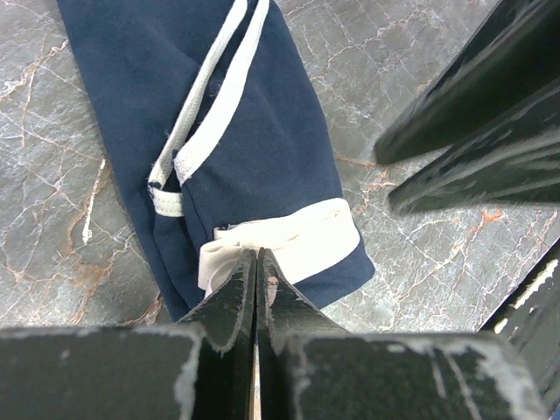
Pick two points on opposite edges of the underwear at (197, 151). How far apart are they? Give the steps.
Physical size ≈ 9.5 cm
Endpoints: (116, 179), (321, 110)
Size in pixels = √((321 − 116)² + (179 − 110)²) = 216 px
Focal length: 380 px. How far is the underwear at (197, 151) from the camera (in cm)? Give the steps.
Depth = focal length × physical size / size in pixels = 380 × 9.5 / 216 = 16.7 cm
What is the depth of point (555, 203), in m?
0.114
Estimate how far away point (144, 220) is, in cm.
14.7
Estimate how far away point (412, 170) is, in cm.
19.8
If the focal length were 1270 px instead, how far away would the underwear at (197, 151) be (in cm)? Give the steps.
Depth = focal length × physical size / size in pixels = 1270 × 9.5 / 216 = 55.9 cm
